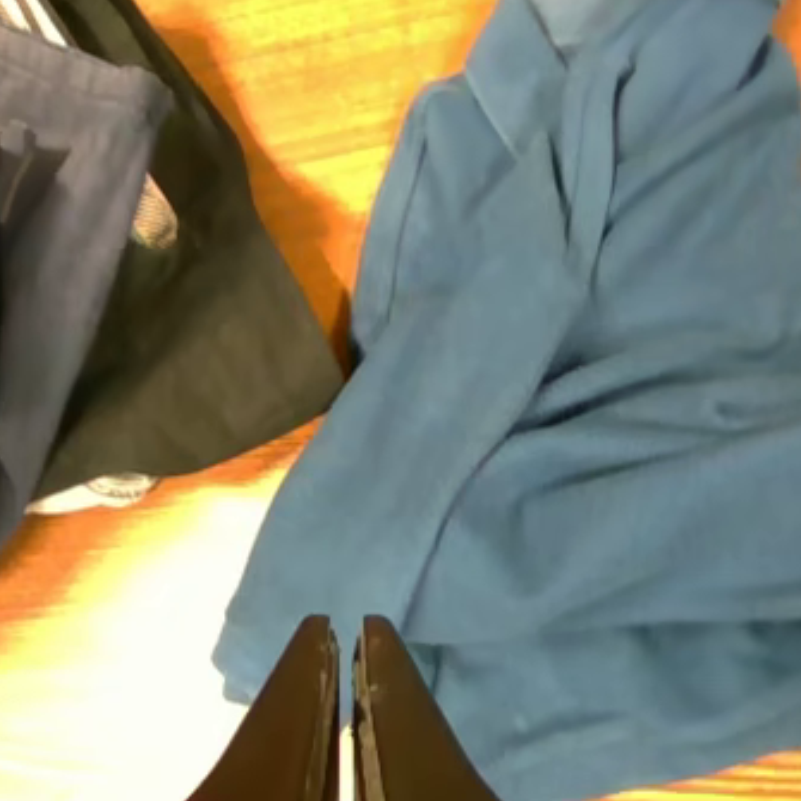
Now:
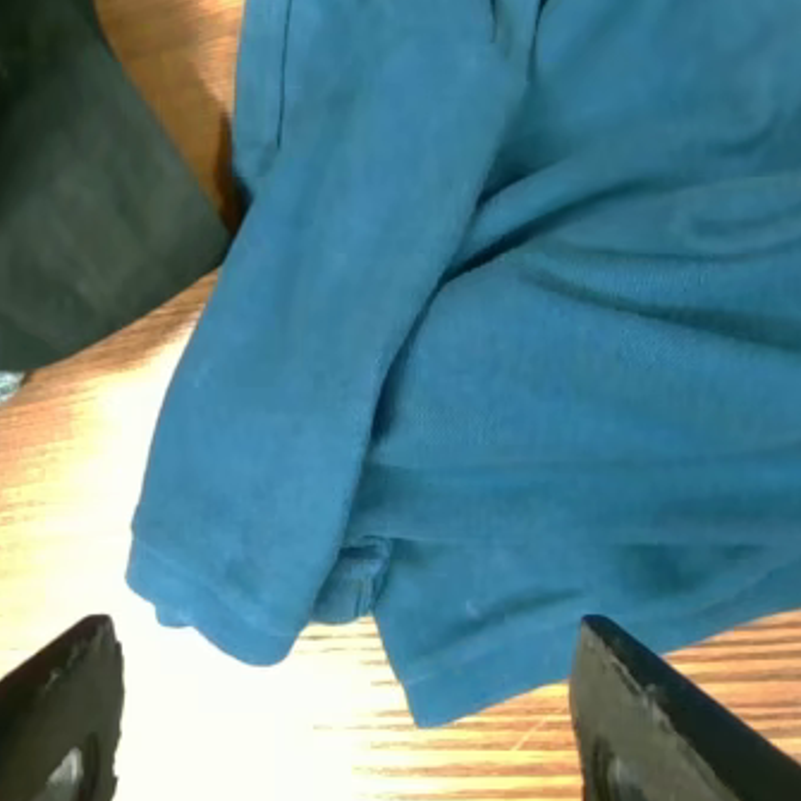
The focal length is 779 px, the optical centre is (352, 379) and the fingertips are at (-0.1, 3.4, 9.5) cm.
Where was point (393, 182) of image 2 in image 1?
[477, 356]
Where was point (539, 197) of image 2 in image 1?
[596, 380]
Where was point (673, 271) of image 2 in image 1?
[698, 440]
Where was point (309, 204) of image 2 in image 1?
[409, 365]
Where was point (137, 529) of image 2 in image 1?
[230, 614]
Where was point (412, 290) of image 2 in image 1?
[484, 438]
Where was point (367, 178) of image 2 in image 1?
[457, 350]
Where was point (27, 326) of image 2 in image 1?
[180, 440]
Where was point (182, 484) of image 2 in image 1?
[273, 577]
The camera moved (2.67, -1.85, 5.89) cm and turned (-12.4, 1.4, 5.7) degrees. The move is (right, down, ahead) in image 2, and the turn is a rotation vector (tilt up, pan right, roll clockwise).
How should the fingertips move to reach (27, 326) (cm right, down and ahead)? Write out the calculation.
In image 1: (180, 440)
Lens distortion: small
With the camera's turn undone = (180, 440) rotated by (12.4, -1.4, -5.7) degrees = (158, 289)
Disparity in x = 158 − 27 = 131 px
Pixels from centre = 158 − 352 = -194 px
Depth = (focal length × move right − pixels from centre × move ahead) / disparity = (779 × 2.67 − (-194) × 5.89) / 131 = (2079.93 − (-1142.66)) / 131 = 3222.59 / 131 = 24.6 cm
Right of the camera = (x − centre x) × depth / focal length = (27 − 352) × 24.6 / 779 = -10.3 cm
Down from the camera = (y − centre y) × depth / focal length = (326 − 379) × 24.6 / 779 = -1.7 cm
Offset = (right, down, depth) − fingertips = (-10.3, -1.7, 24.6) − (-0.1, 3.4, 9.5) = (-10.2, -5.1, 15.1) cm
Between the fingers? no
